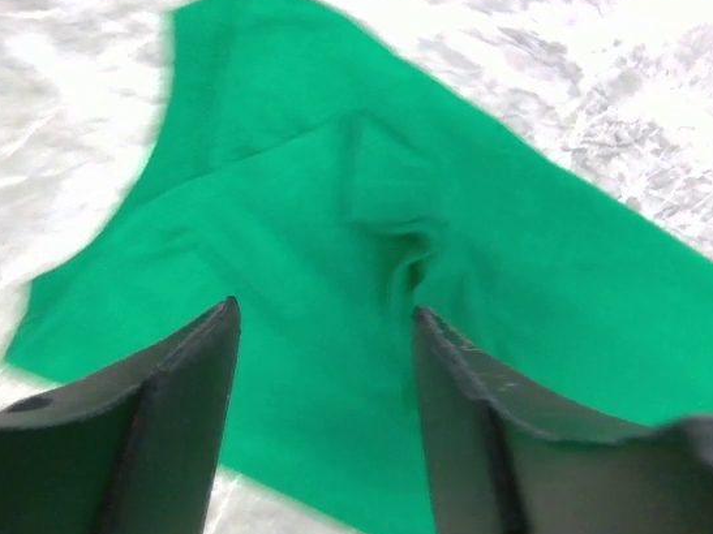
Let me know the depth of point (181, 530).

around 10.2 cm

Estimate how far from the lens point (658, 70) is.

around 26.4 cm

What's the distance from my viewpoint to point (206, 446)?

around 11.8 cm

distance from camera to point (352, 472)?

around 28.1 cm

Tell me if point (231, 244) is nearer to the camera than 20 cm.

no

